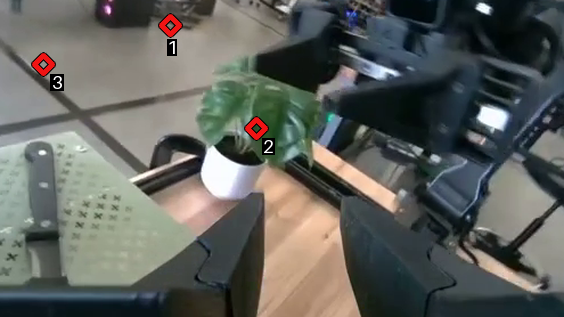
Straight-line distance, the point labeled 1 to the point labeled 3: 5.9 feet.
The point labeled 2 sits 1.5 feet from the camera.
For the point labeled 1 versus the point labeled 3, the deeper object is the point labeled 1.
